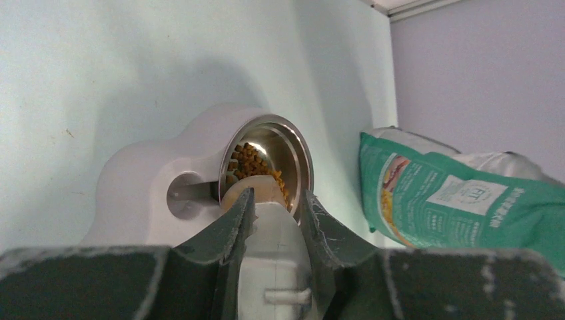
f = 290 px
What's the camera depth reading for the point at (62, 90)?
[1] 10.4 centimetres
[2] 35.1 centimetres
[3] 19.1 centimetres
3
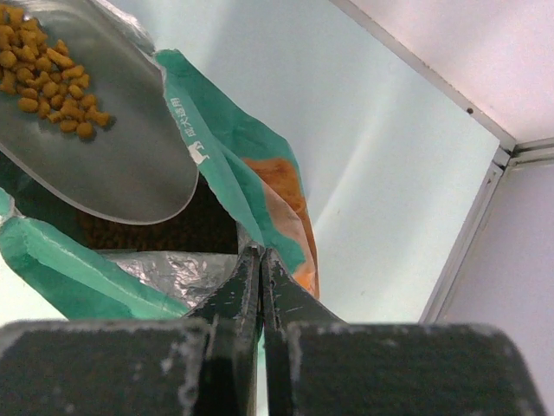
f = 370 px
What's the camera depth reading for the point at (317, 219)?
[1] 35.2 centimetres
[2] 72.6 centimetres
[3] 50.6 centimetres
3
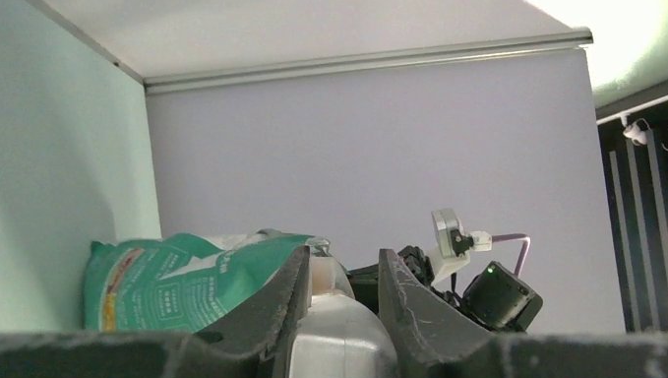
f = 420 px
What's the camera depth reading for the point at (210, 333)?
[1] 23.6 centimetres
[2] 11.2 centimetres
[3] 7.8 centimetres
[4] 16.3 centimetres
3
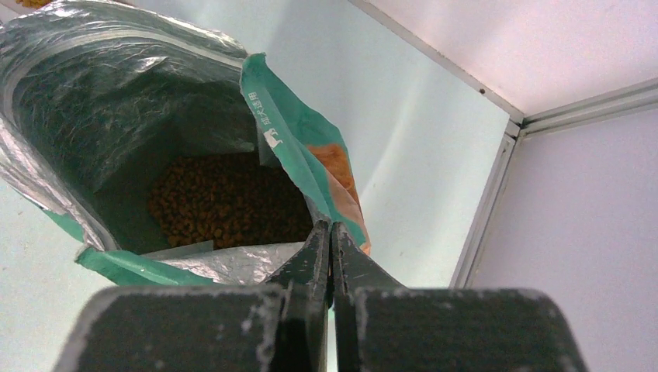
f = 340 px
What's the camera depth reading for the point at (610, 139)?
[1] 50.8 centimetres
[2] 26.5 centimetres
1
